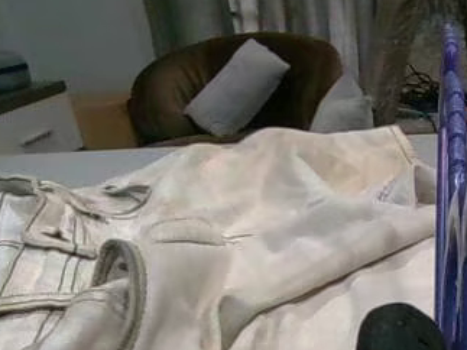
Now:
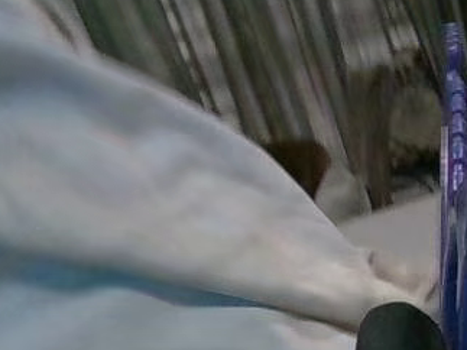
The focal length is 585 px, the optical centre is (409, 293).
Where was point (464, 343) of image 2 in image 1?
on the gripper
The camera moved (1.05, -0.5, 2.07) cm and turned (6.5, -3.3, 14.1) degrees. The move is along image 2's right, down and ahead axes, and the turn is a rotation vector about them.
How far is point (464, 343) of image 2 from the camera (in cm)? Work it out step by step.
Same point in image 1: it moves with the camera, so can't triangulate
Depth ≈ 7.6 cm
